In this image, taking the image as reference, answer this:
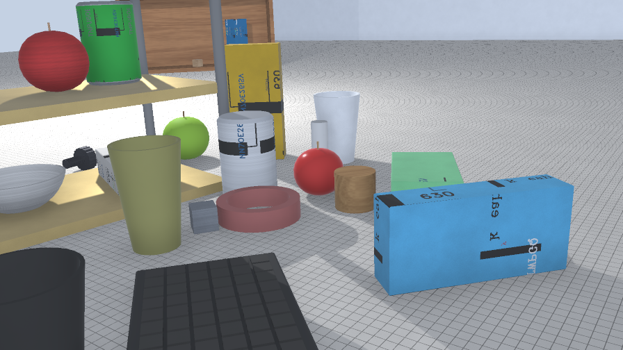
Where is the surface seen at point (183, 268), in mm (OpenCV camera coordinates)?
(-116, 85, 508)

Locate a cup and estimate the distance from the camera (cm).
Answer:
(339, 120), 86.7 cm

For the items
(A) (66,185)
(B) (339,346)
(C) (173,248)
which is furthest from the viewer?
(A) (66,185)

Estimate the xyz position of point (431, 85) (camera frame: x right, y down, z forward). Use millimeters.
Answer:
(374, -279, 1744)

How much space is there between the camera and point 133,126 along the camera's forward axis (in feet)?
4.20

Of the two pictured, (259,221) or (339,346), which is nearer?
(339,346)

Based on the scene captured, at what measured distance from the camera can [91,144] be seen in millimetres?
1112

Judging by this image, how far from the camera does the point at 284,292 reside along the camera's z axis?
46.3cm

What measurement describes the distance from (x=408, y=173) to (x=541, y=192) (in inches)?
5.71

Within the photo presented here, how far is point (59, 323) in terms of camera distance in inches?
13.45

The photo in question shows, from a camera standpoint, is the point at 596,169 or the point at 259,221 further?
the point at 596,169

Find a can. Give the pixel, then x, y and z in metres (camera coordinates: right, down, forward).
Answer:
(247, 149), at (-0.081, -0.032, 0.707)

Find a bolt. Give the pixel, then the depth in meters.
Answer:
(81,159), 0.903 meters

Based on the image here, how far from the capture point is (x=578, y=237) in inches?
22.92

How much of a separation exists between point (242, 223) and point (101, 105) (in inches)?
8.37

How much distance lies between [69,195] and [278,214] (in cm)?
30.6

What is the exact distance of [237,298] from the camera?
1.499 feet

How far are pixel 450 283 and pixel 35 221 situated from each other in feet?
1.56

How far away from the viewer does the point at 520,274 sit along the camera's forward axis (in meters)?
0.50

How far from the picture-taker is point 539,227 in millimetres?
495
